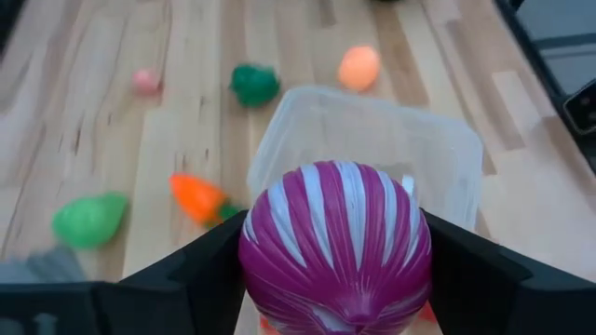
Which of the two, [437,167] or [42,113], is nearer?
[437,167]

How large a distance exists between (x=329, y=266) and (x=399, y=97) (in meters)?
0.341

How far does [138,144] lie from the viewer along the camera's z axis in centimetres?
35.8

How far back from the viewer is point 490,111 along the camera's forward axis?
356 mm

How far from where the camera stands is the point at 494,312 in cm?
6.4

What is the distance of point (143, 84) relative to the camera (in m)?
0.382

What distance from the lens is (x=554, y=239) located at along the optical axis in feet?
0.947

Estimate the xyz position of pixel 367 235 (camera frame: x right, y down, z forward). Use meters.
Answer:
(0.016, 0.015, 0.072)

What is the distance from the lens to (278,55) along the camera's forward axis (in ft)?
1.346

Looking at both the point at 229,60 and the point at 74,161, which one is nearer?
the point at 74,161

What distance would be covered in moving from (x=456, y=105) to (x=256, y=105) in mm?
241

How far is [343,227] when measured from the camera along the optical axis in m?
0.072

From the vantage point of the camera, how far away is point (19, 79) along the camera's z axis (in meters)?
0.413

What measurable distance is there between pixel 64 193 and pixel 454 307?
1.309 ft

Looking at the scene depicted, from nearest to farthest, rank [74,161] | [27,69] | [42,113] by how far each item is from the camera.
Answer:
[74,161] < [42,113] < [27,69]

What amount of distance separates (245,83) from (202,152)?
0.306 feet

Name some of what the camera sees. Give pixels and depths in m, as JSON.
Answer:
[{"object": "orange carrot", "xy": [197, 197], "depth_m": 0.289}, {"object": "tupperware", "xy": [372, 131], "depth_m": 0.352}]

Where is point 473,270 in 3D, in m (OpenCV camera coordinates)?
(0.040, 0.023, 0.070)
